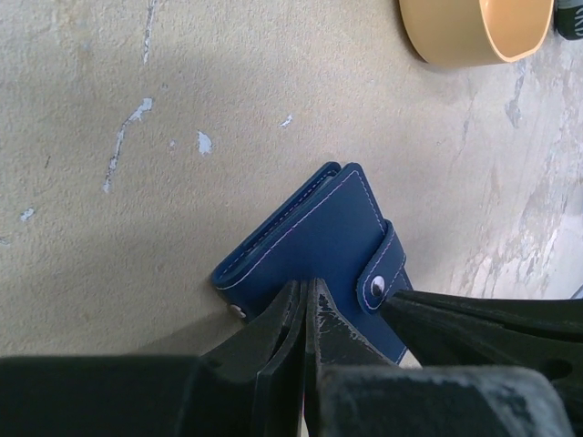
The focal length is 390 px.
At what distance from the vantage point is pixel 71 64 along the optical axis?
10.7 centimetres

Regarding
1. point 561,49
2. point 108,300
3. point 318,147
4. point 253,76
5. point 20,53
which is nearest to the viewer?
point 20,53

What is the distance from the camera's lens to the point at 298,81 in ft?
0.510

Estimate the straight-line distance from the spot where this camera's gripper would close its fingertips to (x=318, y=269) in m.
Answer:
0.014

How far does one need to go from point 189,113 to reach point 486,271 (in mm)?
270

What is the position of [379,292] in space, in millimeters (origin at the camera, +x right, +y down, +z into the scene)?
(41, 34, 177)

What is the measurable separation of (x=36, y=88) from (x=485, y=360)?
14.8 cm

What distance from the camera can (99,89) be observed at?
112mm

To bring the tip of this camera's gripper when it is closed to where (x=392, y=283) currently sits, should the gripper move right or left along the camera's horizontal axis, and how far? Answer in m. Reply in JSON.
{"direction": "right", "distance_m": 0.042}

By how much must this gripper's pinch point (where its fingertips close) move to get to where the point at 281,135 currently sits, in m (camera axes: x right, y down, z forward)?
(-0.010, -0.059, 0.006)

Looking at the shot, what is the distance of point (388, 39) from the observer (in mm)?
187

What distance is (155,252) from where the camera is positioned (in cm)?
12.8

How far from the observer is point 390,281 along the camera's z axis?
0.182m

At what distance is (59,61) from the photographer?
10.6 centimetres

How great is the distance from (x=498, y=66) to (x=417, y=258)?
158 mm

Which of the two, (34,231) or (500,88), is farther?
(500,88)

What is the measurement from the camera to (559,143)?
385mm

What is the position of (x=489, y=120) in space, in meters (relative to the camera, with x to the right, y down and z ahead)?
(0.144, -0.071, 0.271)

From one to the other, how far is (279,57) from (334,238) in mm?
74

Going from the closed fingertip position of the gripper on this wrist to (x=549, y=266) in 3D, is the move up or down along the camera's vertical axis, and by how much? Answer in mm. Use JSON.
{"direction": "down", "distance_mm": 29}

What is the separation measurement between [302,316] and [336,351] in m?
0.025

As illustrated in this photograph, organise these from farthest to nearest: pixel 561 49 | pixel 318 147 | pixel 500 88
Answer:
1. pixel 561 49
2. pixel 500 88
3. pixel 318 147

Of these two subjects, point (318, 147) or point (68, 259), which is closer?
point (68, 259)

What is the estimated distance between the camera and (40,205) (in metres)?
0.107

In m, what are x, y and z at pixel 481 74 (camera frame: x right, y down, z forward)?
(0.129, -0.098, 0.254)

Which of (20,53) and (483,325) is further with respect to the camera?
(483,325)

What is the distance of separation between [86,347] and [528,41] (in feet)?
0.826
